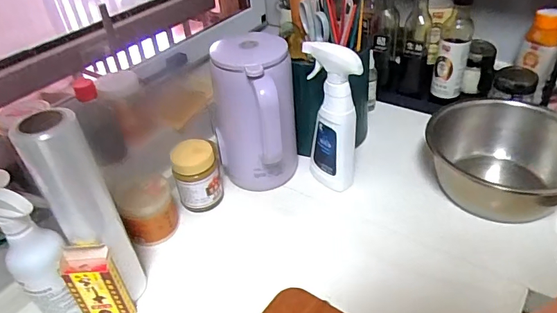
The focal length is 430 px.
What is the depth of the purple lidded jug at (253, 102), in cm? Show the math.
Edge pixels: (249, 32), (261, 191)
True size ≈ 27.3 cm
Apparent size = √((261 - 249)² + (191 - 32)²) = 159 px
Depth = focal length × true size / apparent size = 430 × 27.3 / 159 = 73.8 cm
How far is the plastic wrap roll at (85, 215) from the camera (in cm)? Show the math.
Edge pixels: (40, 111), (134, 301)
True size ≈ 26.7 cm
Apparent size = √((134 - 40)² + (301 - 111)²) = 212 px
Depth = focal length × true size / apparent size = 430 × 26.7 / 212 = 54.2 cm
